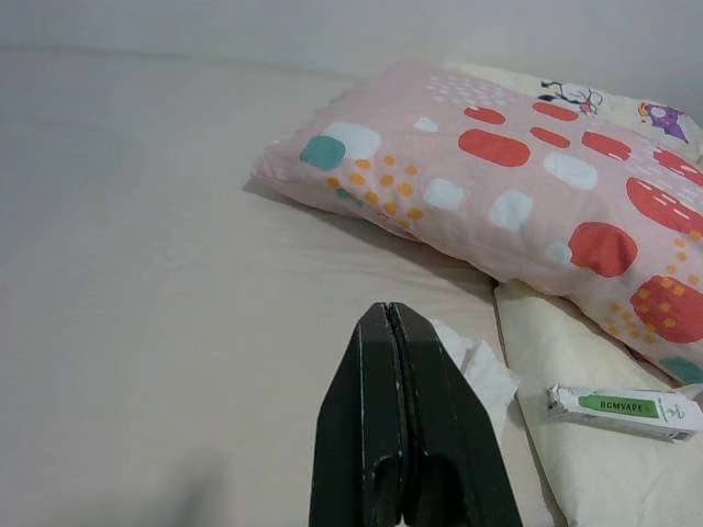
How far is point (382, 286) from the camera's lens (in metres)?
0.509

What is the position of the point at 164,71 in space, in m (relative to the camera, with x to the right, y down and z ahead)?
(-0.354, -0.348, 0.834)

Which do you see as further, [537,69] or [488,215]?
[537,69]

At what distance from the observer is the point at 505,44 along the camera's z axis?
3.037ft

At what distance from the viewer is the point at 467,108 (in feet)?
1.798

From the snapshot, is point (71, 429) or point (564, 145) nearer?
point (71, 429)

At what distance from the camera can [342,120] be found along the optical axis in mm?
528

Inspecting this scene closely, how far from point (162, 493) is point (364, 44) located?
840 millimetres

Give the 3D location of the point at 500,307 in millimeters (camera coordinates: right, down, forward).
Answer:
(166, 55, 514)

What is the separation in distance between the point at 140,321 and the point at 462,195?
345 millimetres

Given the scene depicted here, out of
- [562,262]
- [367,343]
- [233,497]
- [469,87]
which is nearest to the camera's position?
[367,343]

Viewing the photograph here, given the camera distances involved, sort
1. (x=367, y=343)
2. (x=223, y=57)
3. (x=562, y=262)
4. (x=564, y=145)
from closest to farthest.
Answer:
(x=367, y=343)
(x=562, y=262)
(x=564, y=145)
(x=223, y=57)

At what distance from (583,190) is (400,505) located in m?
0.456

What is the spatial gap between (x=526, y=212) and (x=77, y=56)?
858 mm

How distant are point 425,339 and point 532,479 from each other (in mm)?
386

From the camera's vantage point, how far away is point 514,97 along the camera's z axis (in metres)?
0.611

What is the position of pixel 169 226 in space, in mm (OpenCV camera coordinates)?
(-217, -38, 529)

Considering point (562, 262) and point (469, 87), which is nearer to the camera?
point (562, 262)

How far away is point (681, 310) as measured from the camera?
41.6 centimetres

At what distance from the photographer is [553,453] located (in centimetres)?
39.7

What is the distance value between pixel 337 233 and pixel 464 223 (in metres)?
0.157

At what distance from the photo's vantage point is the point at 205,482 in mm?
351

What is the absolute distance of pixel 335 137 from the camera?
0.513 meters
